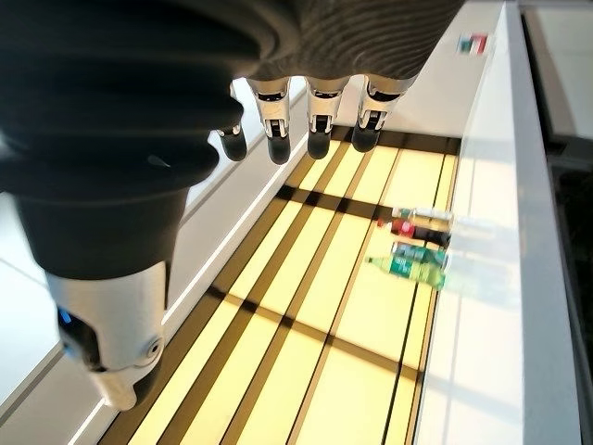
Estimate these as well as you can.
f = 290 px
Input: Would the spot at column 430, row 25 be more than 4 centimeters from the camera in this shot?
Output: Yes
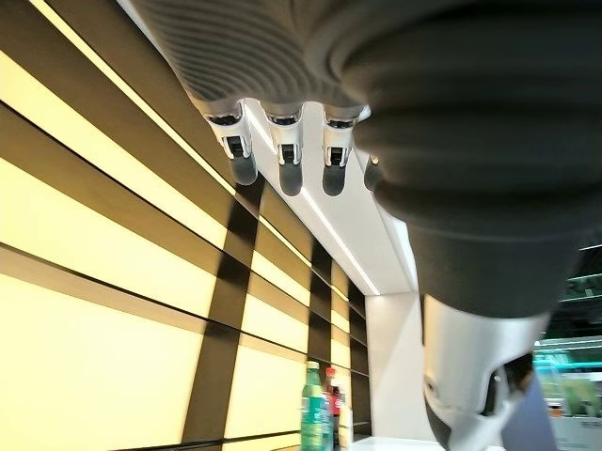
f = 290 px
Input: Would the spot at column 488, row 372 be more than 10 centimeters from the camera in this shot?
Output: No
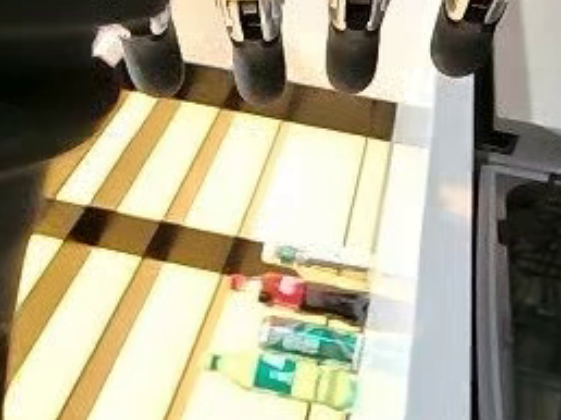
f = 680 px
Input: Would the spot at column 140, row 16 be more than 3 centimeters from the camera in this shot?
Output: Yes
